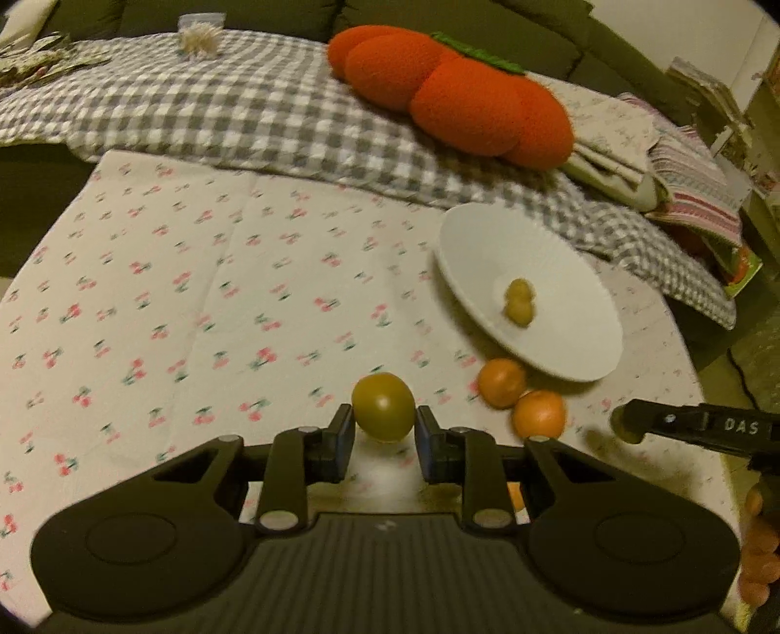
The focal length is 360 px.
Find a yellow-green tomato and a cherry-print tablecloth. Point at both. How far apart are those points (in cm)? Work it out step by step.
Yellow-green tomato: at (383, 406), depth ≈ 14.8 cm
Cherry-print tablecloth: at (195, 293), depth ≈ 23.8 cm
Difference across the image ≈ 14.8 cm
Depth difference = 23.8 − 14.8 = 9.0 cm
Straight-line distance = √(difference across the image² + depth difference²) = √(14.8² + 9.0²) = 17.3 cm
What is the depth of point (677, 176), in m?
0.52
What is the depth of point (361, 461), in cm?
20.8
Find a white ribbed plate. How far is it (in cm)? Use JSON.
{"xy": [575, 303], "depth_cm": 35.0}
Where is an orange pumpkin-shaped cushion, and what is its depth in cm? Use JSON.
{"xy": [454, 93], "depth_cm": 31.9}
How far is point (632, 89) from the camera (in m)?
0.70
